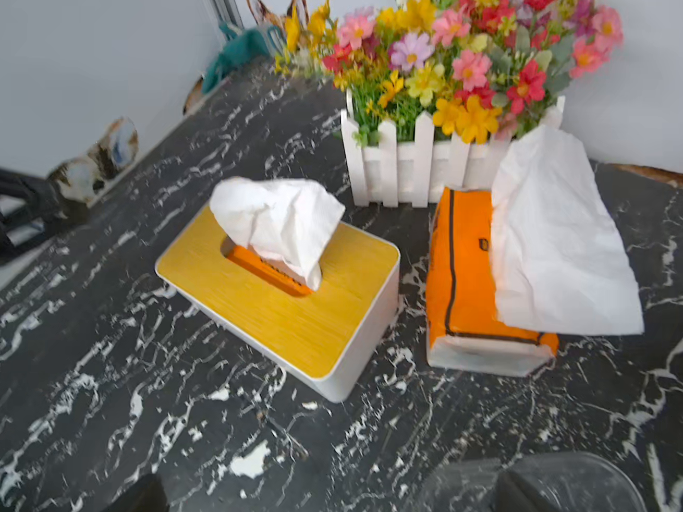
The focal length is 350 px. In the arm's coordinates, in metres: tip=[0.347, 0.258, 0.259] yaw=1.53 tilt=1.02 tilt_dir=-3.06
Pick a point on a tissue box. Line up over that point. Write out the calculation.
Tissue box: pixel (472, 343)
Going straight down, the gripper lands at: (383, 509)
Error right in the image ≈ 0.082 m
Error up in the image ≈ 0.107 m
Image right, in the arm's axes = (cos(yaw), sin(yaw)) = (cos(1.53), sin(1.53)) = (0.041, 0.999)
Image up, in the arm's axes = (-sin(yaw), cos(yaw)) = (-0.999, 0.041)
Move = error right × image right + error up × image up = 0.082 × (0.041, 0.999) + 0.107 × (-0.999, 0.041) = (-0.104, 0.086) m
Target = tip + move = (0.347, 0.258) + (-0.104, 0.086) = (0.243, 0.344) m
Length of the move = √((-0.104)² + 0.086²) = 0.135 m
Lined up before the move (within 0.02 m)? 0.135 ≥ 0.02, so no
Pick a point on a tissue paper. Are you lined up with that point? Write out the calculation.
Tissue paper: pixel (565, 284)
Going straight down, the gripper lands at: (383, 509)
Error right in the image ≈ 0.147 m
Error up in the image ≈ 0.131 m
Image right, in the arm's axes = (cos(yaw), sin(yaw)) = (cos(1.53), sin(1.53)) = (0.041, 0.999)
Image up, in the arm's axes = (-sin(yaw), cos(yaw)) = (-0.999, 0.041)
Move = error right × image right + error up × image up = 0.147 × (0.041, 0.999) + 0.131 × (-0.999, 0.041) = (-0.125, 0.152) m
Target = tip + move = (0.347, 0.258) + (-0.125, 0.152) = (0.222, 0.410) m
Length of the move = √((-0.125)² + 0.152²) = 0.197 m
Lined up (within 0.02 m)? 0.197 ≥ 0.02, so no
